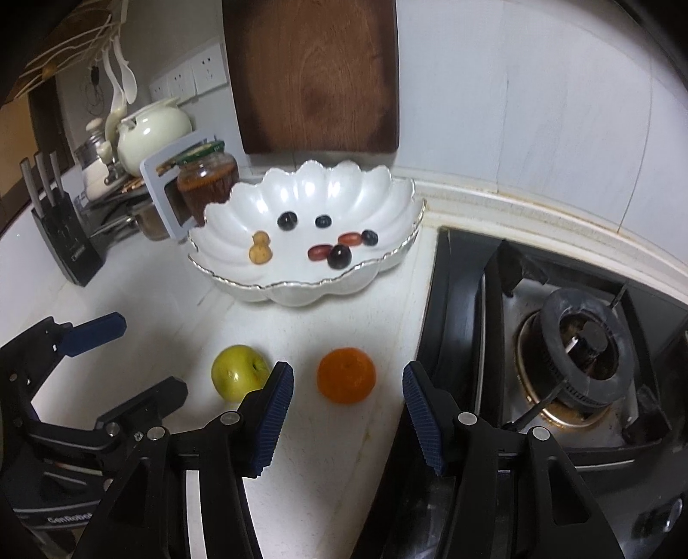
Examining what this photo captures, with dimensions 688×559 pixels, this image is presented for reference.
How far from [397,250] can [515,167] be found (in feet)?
0.844

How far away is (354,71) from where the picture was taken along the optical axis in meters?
0.251

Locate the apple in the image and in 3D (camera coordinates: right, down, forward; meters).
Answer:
[239, 372], at (-0.080, 0.057, 0.180)

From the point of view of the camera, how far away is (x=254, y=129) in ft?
1.172

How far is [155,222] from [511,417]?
1.927 feet

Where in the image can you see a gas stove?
[576,348]

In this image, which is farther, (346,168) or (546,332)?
(346,168)

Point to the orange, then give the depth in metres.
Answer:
(346, 375), 0.183 metres

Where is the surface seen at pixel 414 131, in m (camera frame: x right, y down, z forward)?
(0.096, -0.234, 0.318)

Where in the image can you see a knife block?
[64,232]

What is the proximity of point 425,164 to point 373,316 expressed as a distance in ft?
0.830

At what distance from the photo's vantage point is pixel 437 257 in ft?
1.001

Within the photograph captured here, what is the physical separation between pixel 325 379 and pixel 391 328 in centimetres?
8.8

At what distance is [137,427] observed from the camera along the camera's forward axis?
7.6 cm

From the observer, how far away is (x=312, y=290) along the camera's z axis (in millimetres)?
212

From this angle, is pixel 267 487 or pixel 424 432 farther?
pixel 267 487

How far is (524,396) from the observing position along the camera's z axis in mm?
173

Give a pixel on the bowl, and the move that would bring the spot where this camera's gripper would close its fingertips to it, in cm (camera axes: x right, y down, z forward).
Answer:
[387,189], offset (5.4, -18.4, 21.6)

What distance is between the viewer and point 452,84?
24.5cm

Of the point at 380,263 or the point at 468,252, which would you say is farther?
the point at 468,252

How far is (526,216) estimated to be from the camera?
1.070ft

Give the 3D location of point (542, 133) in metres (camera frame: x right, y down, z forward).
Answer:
(0.267, -0.223, 0.237)
